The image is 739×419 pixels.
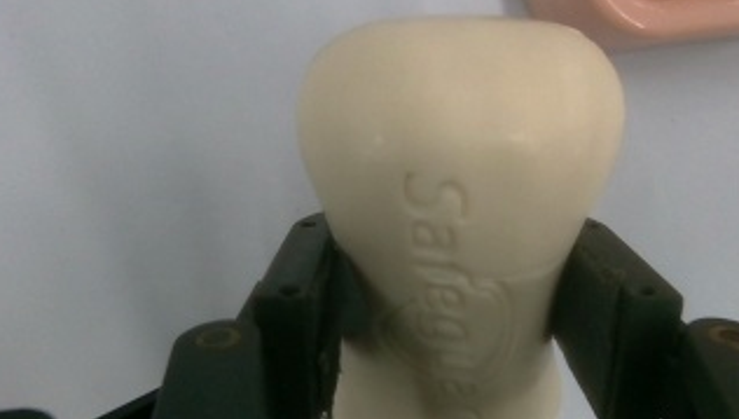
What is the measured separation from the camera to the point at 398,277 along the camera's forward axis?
82 millimetres

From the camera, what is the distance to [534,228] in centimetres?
7.6

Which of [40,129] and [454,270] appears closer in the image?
[454,270]

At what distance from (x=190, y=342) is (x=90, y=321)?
0.383 ft

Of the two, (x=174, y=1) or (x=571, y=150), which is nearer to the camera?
(x=571, y=150)

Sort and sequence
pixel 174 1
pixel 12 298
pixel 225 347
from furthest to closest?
pixel 12 298
pixel 174 1
pixel 225 347

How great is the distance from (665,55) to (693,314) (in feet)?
0.291

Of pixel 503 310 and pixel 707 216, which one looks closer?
pixel 503 310

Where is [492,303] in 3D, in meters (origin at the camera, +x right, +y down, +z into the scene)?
(0.020, 0.015, 0.081)

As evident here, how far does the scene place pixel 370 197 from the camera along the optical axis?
7.7 cm

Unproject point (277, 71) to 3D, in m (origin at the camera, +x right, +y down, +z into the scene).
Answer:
(-0.026, -0.039, 0.144)

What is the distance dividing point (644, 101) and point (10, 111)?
7.15 inches

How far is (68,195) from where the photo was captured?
0.501 ft

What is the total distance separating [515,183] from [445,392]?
1.59 inches

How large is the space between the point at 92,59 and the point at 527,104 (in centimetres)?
12.4

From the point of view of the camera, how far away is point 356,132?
0.074 metres

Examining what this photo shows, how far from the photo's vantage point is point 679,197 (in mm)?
157

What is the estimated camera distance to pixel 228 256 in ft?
0.521

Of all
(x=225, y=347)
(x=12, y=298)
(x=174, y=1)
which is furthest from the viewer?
(x=12, y=298)

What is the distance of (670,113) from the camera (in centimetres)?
14.9

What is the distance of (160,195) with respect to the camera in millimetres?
153

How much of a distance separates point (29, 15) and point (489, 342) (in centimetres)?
14.3

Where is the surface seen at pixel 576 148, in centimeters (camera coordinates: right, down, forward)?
(3.0, -0.9, 7.2)
